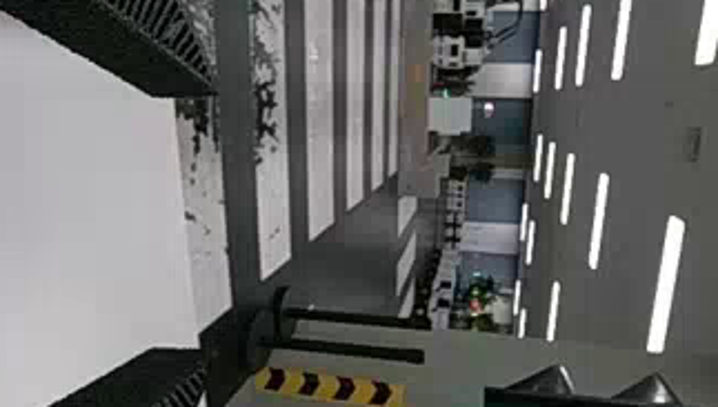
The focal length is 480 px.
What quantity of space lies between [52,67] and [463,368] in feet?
8.473

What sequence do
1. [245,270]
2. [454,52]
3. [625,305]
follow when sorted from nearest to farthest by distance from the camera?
[245,270], [625,305], [454,52]

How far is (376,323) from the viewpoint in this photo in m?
2.770

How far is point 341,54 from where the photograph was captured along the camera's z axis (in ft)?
12.286

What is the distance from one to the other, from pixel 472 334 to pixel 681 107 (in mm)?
2642

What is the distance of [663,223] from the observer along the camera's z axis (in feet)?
13.052

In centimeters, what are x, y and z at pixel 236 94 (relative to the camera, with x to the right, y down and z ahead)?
(-54.9, -49.3, 224.5)

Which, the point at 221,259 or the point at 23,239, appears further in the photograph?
the point at 221,259

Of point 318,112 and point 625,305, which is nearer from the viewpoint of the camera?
point 318,112

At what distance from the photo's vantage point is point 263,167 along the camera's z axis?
255.0 centimetres

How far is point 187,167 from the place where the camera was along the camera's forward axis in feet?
6.261

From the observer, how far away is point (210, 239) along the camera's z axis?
6.872ft

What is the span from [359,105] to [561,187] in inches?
231.60

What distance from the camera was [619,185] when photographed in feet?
17.423

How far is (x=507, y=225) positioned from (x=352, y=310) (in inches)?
415.10

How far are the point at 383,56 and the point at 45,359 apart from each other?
510.5 cm

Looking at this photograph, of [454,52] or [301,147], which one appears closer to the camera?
[301,147]

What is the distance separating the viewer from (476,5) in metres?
9.109

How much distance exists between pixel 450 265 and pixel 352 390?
9.964 m

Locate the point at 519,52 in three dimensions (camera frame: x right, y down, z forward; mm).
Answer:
(4519, -4255, 13434)

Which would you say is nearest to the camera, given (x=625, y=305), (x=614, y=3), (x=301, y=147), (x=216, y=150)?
(x=216, y=150)

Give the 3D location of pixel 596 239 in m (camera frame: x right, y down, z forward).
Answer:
(3.095, 0.462, 6.051)

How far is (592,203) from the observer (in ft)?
21.203
